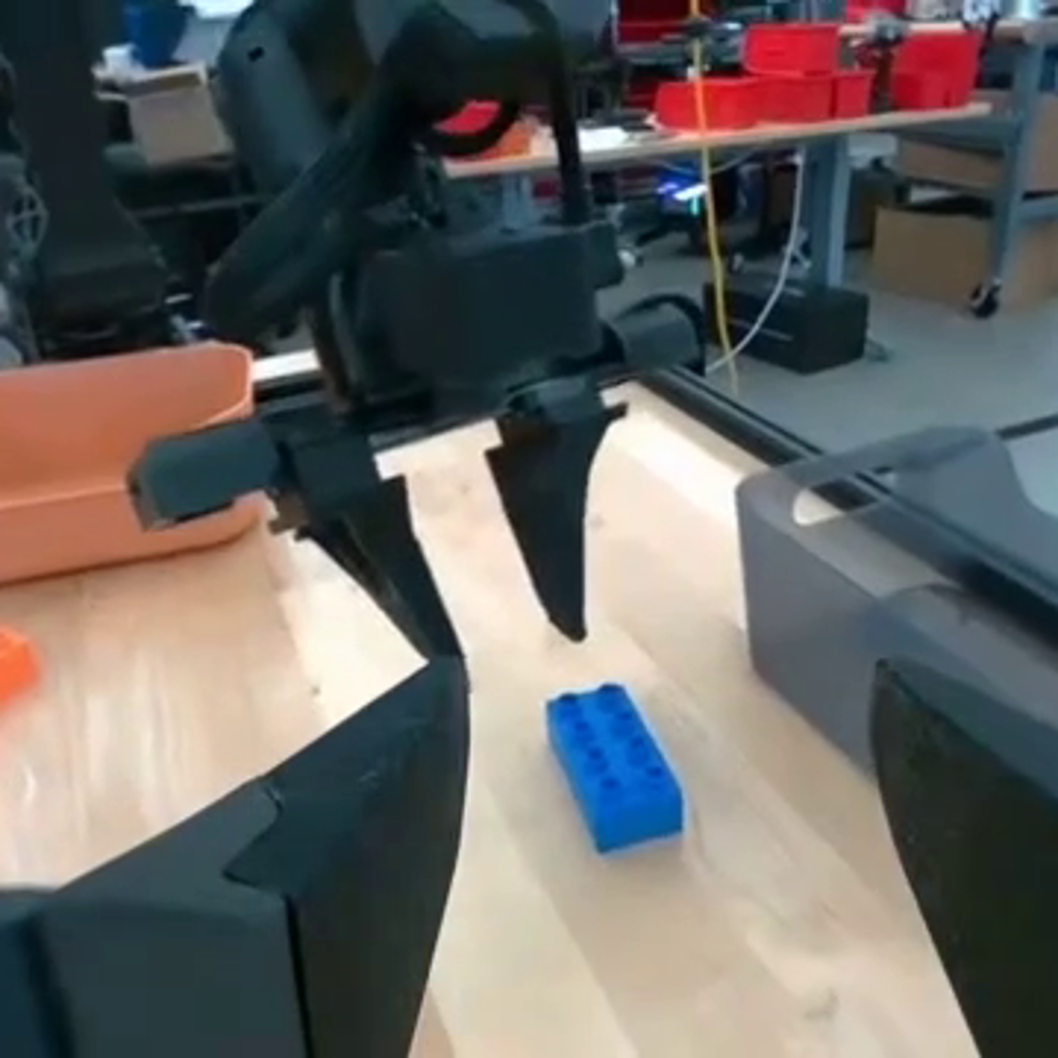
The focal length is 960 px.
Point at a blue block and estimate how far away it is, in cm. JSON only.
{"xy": [612, 762], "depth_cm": 33.9}
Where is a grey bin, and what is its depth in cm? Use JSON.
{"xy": [847, 586], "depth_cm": 32.3}
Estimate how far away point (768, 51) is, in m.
2.59
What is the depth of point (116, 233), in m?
0.56
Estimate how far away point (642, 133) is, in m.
2.55
